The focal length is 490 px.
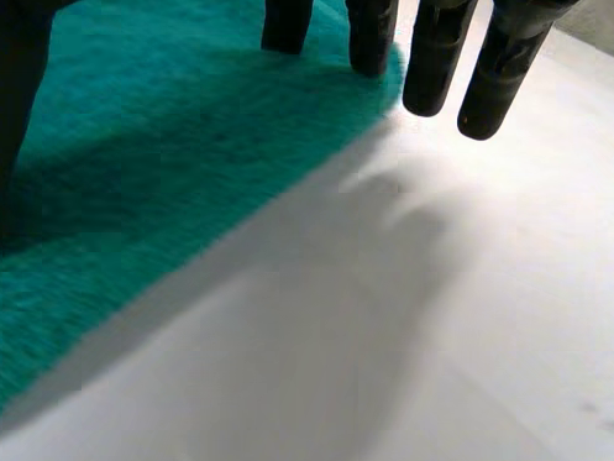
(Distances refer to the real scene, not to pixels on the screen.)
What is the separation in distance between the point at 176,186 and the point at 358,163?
0.308 ft

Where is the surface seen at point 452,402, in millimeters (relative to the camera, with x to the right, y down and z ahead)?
(38, 45, 129)

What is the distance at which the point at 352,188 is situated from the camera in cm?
19.0

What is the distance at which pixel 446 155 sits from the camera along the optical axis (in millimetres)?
235

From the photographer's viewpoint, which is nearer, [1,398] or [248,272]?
[1,398]

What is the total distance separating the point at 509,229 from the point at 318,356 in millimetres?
115

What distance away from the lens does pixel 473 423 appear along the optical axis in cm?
12.6

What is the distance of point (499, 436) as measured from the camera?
0.411 feet

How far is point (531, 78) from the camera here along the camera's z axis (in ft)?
1.221

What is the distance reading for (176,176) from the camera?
135 mm

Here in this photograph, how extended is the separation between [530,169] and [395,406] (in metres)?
0.172

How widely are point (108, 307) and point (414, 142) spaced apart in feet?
0.560

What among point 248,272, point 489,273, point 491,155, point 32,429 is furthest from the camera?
point 491,155

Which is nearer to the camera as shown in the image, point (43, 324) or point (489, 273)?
point (43, 324)

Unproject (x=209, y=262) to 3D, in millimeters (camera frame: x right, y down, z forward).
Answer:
(-27, 9, 134)

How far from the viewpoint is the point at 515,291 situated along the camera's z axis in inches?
6.84

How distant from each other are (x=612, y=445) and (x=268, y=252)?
4.28 inches

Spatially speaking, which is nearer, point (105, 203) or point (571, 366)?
point (105, 203)

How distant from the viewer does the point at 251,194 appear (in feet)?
0.474

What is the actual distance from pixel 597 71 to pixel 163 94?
450 millimetres

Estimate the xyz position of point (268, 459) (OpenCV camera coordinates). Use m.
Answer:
(-0.008, 0.049, 0.102)

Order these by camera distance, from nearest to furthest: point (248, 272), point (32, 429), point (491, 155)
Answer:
point (32, 429)
point (248, 272)
point (491, 155)

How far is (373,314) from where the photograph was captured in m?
0.144
